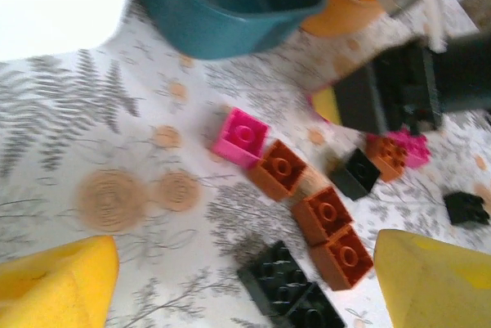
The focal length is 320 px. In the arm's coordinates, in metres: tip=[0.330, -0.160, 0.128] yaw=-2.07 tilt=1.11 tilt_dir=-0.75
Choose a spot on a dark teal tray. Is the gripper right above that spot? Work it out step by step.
Dark teal tray: at (223, 19)
Spot straight below the gripper: (159, 295)
Gap right in the picture ≈ 0.006 m
Gap up in the picture ≈ 0.163 m
Picture right, in the arm's axes = (cos(yaw), sin(yaw)) = (cos(-2.07), sin(-2.07)) = (-0.479, -0.878)
Picture up, in the arm's axes = (-sin(yaw), cos(yaw)) = (0.878, -0.479)
Move = gap right · picture right + gap up · picture up = 0.006 · (-0.479, -0.878) + 0.163 · (0.878, -0.479) = (0.140, -0.083) m
Goal = tip + move = (0.330, -0.160) + (0.140, -0.083) = (0.470, -0.243) m
Length of the move = √(0.140² + (-0.083)²) = 0.163 m
Lined up (within 0.02 m)? 0.163 ≥ 0.02, so no
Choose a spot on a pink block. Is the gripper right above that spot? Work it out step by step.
Pink block: at (241, 139)
Spot straight below the gripper: (159, 295)
Gap right in the picture ≈ 0.039 m
Gap up in the picture ≈ 0.099 m
Picture right, in the arm's axes = (cos(yaw), sin(yaw)) = (cos(-2.07), sin(-2.07)) = (-0.479, -0.878)
Picture up, in the arm's axes = (-sin(yaw), cos(yaw)) = (0.878, -0.479)
Move = gap right · picture right + gap up · picture up = 0.039 · (-0.479, -0.878) + 0.099 · (0.878, -0.479) = (0.068, -0.082) m
Goal = tip + move = (0.330, -0.160) + (0.068, -0.082) = (0.398, -0.242) m
Length of the move = √(0.068² + (-0.082)²) = 0.107 m
Lined up (within 0.02 m)? 0.107 ≥ 0.02, so no
